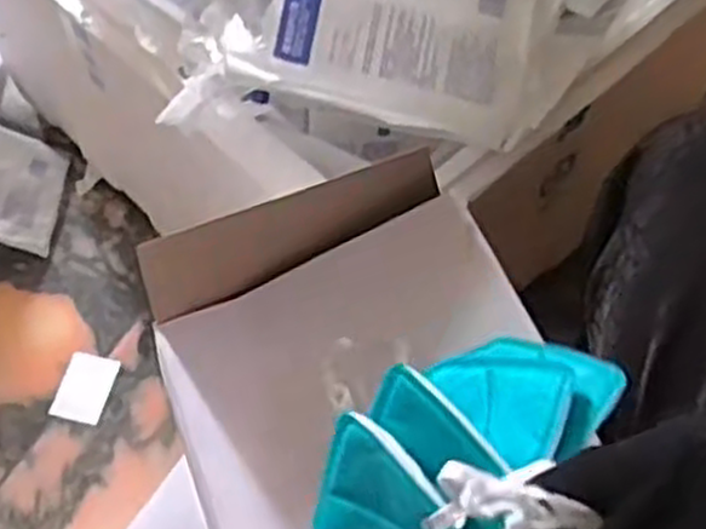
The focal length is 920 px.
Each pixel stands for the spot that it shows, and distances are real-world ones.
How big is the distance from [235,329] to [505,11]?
0.284 metres

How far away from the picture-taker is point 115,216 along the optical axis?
97.3 centimetres

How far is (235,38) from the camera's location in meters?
0.623

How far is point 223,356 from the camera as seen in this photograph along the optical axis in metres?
0.497

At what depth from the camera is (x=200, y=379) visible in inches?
19.54

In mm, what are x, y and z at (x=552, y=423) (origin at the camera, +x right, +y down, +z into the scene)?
(82, 67, 388)

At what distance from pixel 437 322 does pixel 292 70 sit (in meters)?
0.194

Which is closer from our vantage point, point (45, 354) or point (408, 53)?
point (408, 53)

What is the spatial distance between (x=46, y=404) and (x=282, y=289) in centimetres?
46.9

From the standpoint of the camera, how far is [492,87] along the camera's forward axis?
0.603m

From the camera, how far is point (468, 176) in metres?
0.629

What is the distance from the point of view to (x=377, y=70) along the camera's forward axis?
588 mm

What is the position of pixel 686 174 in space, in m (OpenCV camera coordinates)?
(0.153, -0.040, 0.443)

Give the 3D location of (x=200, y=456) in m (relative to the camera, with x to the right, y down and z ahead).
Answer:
(-0.081, 0.102, 0.479)

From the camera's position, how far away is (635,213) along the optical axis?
1.521ft

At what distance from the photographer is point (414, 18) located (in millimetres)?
600

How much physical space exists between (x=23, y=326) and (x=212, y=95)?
0.412 meters

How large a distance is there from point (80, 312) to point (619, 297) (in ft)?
2.001

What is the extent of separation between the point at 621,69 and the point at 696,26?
8.8cm
